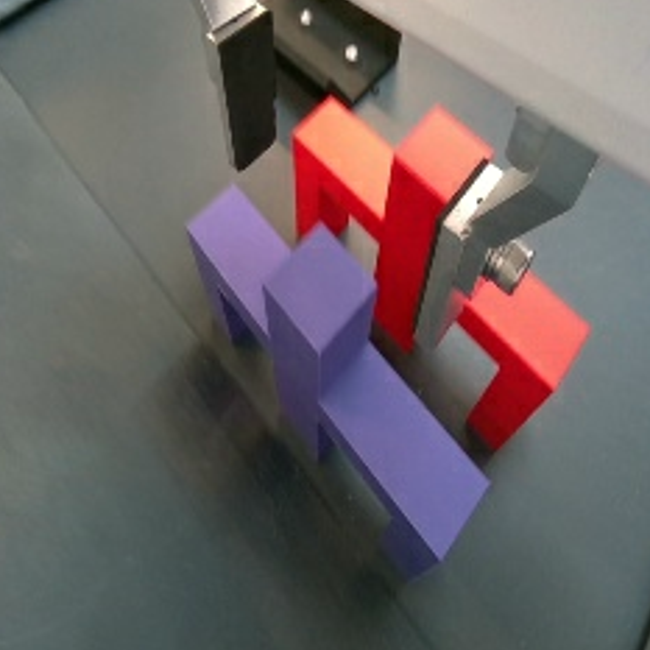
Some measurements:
Measured from the camera, the farther of the spot at pixel <163, 617> and the spot at pixel <65, 336> is the spot at pixel <65, 336>.
Checking the spot at pixel <341, 305> against the spot at pixel <266, 464>, the one with less depth is the spot at pixel <341, 305>.
Between the spot at pixel <154, 216> and the spot at pixel <481, 634>, the lens is nearest to the spot at pixel <481, 634>.
The z-distance from the camera to the spot at pixel <369, 553> is 22.0 cm.
A string stretched from the spot at pixel <369, 553> to the spot at pixel <266, 464> would measure 6.2 cm.
